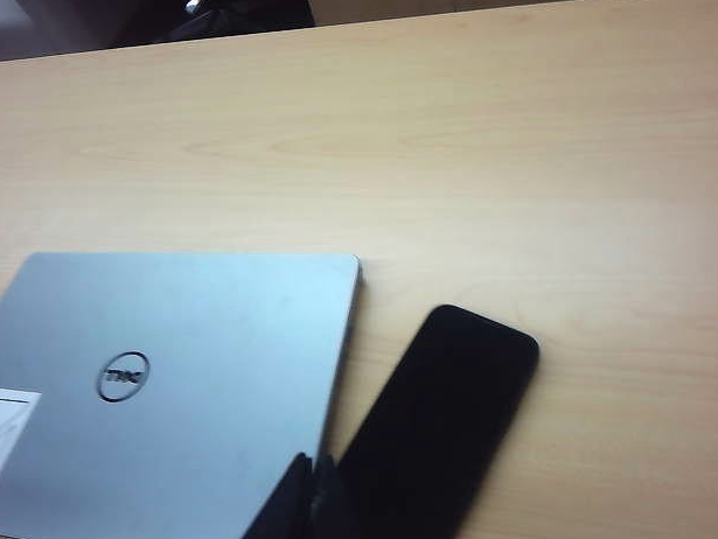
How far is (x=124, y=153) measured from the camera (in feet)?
1.970

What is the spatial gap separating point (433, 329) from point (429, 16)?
432 millimetres

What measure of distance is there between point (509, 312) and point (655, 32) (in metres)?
0.357

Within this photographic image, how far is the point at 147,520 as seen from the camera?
1.070ft

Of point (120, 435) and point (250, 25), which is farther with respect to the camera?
point (250, 25)

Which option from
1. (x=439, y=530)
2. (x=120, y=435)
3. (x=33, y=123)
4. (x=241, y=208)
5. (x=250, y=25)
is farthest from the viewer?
(x=250, y=25)

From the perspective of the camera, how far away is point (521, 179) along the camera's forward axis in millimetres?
449

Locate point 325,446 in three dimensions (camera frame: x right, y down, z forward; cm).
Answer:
(-2.2, 11.5, 34.7)

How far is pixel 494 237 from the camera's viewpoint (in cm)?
41.9

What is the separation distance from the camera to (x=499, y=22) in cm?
59.3

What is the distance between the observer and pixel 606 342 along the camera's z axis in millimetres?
347

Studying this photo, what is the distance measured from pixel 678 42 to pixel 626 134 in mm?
141

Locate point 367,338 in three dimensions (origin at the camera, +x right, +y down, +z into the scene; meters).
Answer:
(0.006, 0.051, 0.389)

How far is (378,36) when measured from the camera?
629 millimetres

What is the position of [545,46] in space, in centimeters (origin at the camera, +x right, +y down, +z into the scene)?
(19.3, -23.1, 54.9)

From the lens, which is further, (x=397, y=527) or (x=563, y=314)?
(x=563, y=314)

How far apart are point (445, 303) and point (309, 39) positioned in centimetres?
43.8

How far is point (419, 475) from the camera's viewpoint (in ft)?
1.030

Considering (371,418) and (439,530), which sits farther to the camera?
(371,418)

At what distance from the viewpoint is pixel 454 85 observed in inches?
21.37

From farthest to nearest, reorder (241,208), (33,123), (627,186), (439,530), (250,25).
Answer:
(250,25), (33,123), (241,208), (627,186), (439,530)

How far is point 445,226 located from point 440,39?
10.97 inches

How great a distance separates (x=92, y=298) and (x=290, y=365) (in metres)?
0.196
